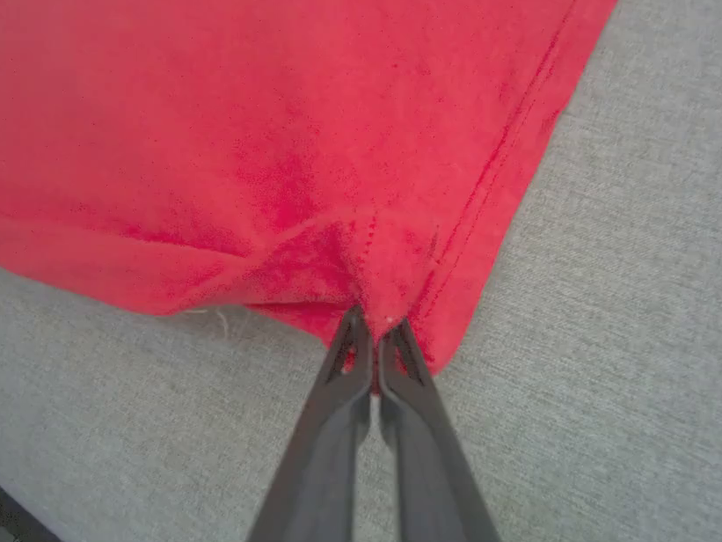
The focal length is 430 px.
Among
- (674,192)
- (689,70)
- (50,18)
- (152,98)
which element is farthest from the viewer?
(50,18)

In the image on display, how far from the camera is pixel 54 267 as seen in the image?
182mm

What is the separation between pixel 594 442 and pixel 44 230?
0.23 meters

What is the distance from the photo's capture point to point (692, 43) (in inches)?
7.13

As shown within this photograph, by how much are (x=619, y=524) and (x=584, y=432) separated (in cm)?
2.7

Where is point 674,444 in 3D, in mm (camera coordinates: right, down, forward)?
(94, 52, 128)

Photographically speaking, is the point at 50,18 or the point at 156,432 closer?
the point at 156,432

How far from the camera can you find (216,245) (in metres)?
0.17

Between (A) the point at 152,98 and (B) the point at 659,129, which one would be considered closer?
(B) the point at 659,129

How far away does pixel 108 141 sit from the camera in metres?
0.20

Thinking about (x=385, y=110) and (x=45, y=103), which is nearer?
(x=385, y=110)

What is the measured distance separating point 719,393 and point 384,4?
0.21m

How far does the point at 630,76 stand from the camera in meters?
0.18

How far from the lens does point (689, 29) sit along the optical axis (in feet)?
0.61

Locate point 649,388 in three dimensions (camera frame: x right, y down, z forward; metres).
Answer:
(0.090, 0.037, 0.134)

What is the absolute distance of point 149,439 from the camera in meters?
0.17

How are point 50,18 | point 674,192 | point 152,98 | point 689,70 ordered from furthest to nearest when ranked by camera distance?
point 50,18
point 152,98
point 689,70
point 674,192

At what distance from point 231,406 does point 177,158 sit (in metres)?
0.11

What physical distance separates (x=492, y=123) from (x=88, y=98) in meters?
0.20

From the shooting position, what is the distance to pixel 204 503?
152mm

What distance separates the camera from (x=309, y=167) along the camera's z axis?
0.577 ft

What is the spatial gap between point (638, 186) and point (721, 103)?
5.4cm

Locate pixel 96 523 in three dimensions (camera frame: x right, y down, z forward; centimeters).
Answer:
(-10.0, 9.6, 16.0)
